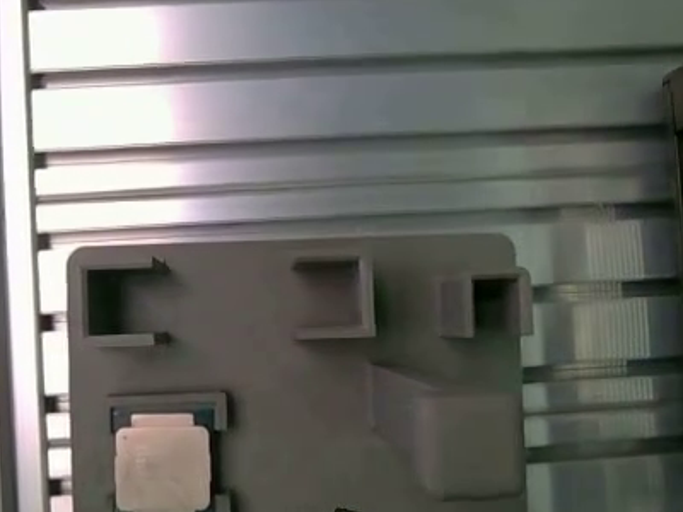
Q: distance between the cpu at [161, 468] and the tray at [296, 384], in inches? About 2.9 inches
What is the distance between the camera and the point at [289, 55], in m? About 0.342 meters
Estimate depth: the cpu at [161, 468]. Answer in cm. About 29.6 centimeters
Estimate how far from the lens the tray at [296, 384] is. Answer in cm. About 32.2 centimeters
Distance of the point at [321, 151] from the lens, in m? About 0.341 meters
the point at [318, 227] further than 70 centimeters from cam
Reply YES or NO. NO
